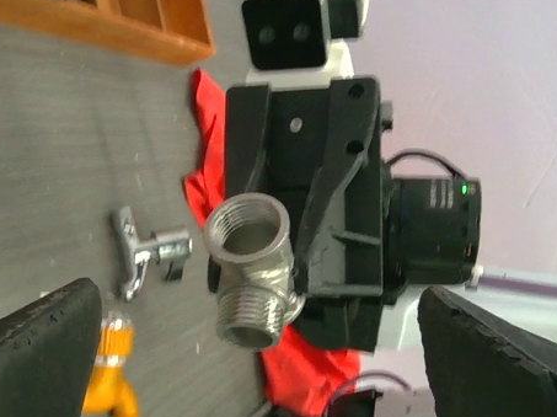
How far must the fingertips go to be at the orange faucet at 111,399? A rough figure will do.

Approximately 28 centimetres

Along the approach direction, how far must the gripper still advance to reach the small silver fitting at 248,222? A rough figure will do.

Approximately 3 centimetres

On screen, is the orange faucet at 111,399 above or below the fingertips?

Below

